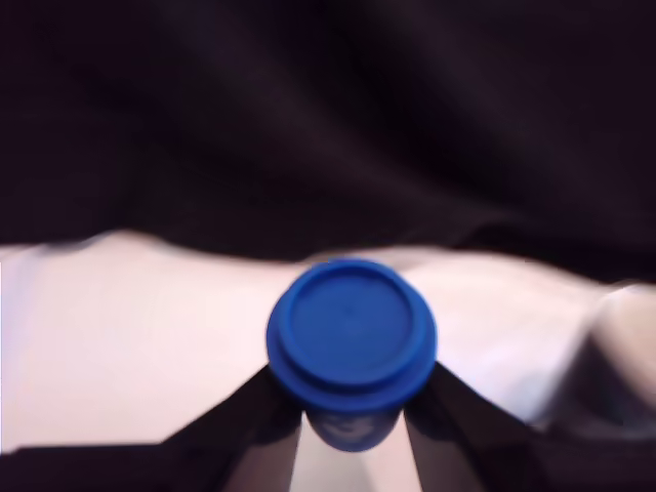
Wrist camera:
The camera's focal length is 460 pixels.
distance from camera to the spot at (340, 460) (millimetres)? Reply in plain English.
The distance from the camera to the spot at (340, 460) is 184 mm.
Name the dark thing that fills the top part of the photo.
Dark cloth or fabric
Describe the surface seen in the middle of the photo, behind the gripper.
A pale, whitish surface
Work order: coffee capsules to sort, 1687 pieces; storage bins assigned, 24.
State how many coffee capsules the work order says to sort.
1687 pieces
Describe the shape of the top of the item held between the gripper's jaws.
Its top is round, with a raised rim around a flat disc.
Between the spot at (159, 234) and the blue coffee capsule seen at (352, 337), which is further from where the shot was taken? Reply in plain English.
Of the pair the blue coffee capsule seen at (352, 337) and the spot at (159, 234), the one farther out is the spot at (159, 234).
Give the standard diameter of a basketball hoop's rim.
18 inches (about 46 cm)
